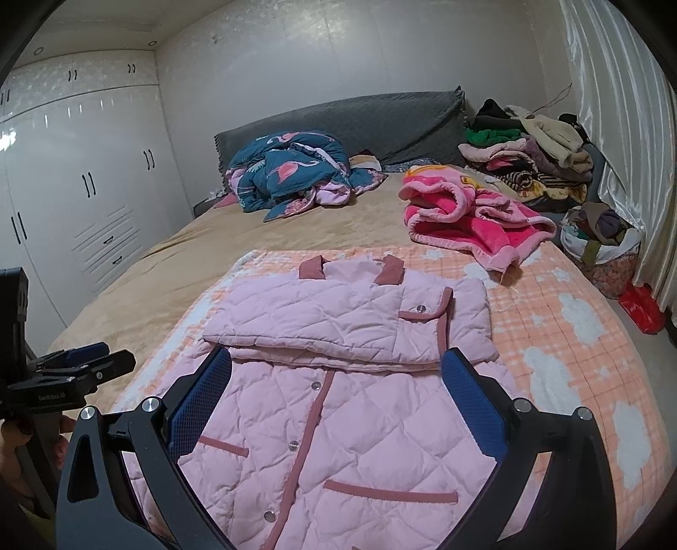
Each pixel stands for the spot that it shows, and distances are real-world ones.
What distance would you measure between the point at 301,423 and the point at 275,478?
0.275 ft

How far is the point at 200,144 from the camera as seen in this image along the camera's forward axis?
221.4cm

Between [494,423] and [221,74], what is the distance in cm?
292.7

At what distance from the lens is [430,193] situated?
76.5 centimetres

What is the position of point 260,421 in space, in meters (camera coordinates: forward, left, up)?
(0.300, 0.103, -0.193)

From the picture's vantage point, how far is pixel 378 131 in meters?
1.76

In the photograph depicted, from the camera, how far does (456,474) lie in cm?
19.4

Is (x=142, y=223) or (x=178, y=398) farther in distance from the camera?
(x=142, y=223)

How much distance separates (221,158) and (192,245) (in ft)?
4.41

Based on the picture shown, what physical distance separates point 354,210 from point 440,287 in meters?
0.76

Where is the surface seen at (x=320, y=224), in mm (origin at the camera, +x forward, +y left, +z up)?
(1012, 66, 209)

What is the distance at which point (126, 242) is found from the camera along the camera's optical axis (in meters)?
1.80

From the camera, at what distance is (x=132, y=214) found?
6.116ft

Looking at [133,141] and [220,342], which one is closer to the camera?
[220,342]

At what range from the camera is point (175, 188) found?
241.4 centimetres

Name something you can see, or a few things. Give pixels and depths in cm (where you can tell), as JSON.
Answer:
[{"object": "pink fleece", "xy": [470, 220], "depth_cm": 67.1}, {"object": "collar", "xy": [313, 269], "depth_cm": 59.3}, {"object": "blanket", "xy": [571, 339]}]

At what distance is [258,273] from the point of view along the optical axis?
0.73 m

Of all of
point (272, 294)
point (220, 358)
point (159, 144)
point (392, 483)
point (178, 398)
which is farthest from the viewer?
point (159, 144)
